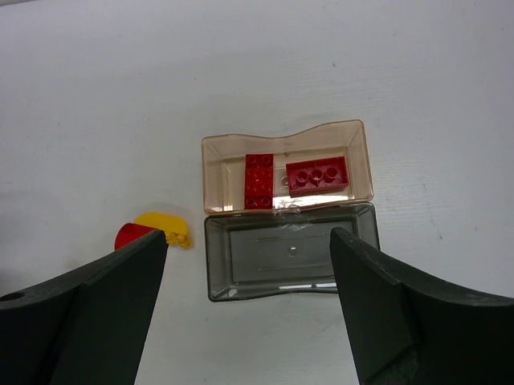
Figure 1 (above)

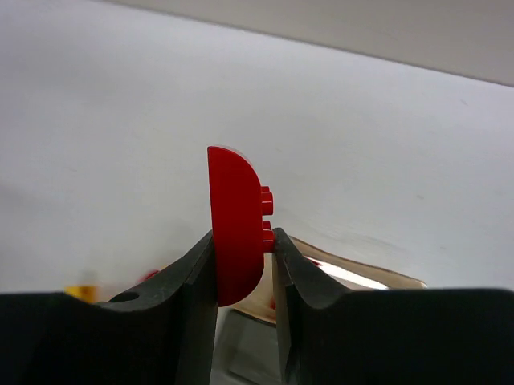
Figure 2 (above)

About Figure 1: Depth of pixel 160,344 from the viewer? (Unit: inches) approx. 13.9in
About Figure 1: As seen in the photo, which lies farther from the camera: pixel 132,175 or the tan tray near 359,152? pixel 132,175
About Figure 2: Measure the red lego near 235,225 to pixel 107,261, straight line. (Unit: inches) approx. 12.9in
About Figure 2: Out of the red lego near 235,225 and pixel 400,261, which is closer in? the red lego near 235,225
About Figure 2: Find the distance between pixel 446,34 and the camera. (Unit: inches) approx. 13.6in
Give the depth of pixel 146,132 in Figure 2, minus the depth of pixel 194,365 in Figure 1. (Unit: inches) 3.4in
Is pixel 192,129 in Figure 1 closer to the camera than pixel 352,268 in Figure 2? no
